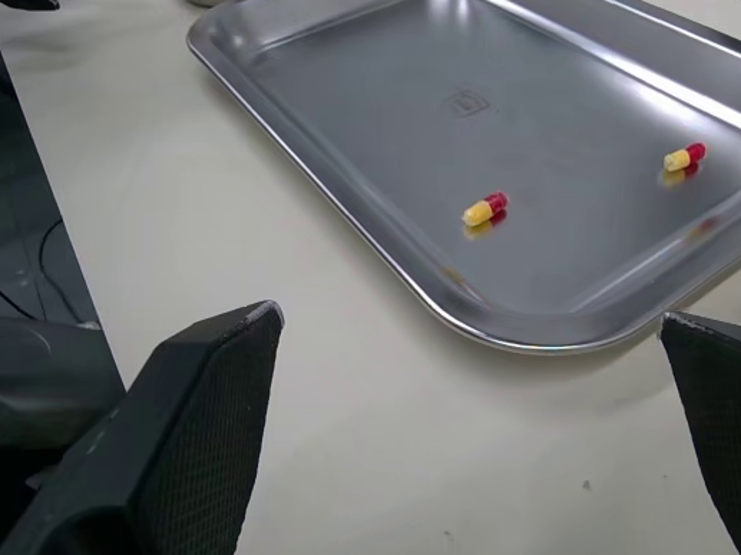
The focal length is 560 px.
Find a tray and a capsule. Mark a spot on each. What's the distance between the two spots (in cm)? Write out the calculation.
Tray: pixel (432, 76), depth ≈ 30.9 cm
Capsule: pixel (492, 205), depth ≈ 22.8 cm
Gap across the image ≈ 8.7 cm
Depth gap = 30.9 - 22.8 = 8.1 cm
Distance = √(gap across the image² + depth gap²) = √(8.7² + 8.1²) = 11.9 cm
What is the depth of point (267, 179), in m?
0.26
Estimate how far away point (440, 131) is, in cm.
27.5
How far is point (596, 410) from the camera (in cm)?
16.8
